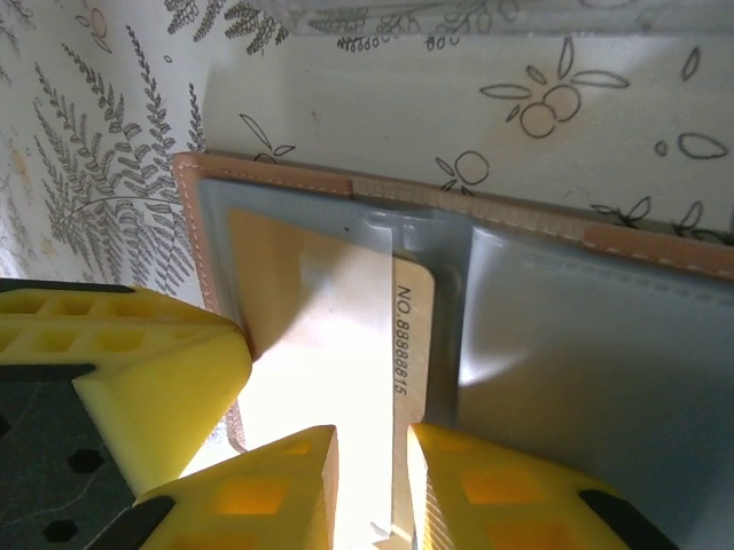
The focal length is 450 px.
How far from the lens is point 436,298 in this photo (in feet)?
0.262

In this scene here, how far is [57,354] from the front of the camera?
0.089 m

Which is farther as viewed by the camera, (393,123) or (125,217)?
(125,217)

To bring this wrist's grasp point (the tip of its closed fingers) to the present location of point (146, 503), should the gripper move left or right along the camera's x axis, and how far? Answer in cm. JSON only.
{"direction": "left", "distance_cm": 3.2}

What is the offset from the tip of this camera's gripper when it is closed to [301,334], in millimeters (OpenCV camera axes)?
(-18, -21, 14)

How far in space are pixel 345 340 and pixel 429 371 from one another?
0.021 m

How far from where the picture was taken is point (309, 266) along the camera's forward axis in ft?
0.316

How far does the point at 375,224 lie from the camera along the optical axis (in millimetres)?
82

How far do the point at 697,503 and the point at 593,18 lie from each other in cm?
6.9

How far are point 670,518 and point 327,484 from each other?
0.175 feet

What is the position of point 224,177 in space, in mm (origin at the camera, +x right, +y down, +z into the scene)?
(-36, -24, 110)

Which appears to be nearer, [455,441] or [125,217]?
[455,441]

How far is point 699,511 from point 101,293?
5.28 inches

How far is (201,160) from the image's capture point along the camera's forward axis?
0.115 metres

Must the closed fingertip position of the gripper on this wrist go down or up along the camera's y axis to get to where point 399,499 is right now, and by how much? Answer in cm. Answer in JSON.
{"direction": "down", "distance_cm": 1.9}

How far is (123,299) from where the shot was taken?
0.386ft

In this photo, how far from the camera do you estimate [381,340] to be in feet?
0.299

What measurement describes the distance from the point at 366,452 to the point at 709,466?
7.0 cm

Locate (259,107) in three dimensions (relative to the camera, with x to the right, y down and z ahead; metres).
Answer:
(-0.025, -0.037, 0.099)

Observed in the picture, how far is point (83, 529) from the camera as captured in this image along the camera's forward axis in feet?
0.302

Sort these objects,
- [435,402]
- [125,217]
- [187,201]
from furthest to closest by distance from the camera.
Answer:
[125,217] → [187,201] → [435,402]

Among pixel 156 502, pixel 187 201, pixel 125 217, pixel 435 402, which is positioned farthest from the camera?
pixel 125 217

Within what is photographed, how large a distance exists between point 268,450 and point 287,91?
7.0 cm

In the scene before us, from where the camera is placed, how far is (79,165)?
0.557 ft

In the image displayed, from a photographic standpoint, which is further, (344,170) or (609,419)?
(344,170)

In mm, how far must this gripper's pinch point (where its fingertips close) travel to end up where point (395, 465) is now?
16

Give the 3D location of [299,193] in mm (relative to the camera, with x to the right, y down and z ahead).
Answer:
(-15, -17, 93)
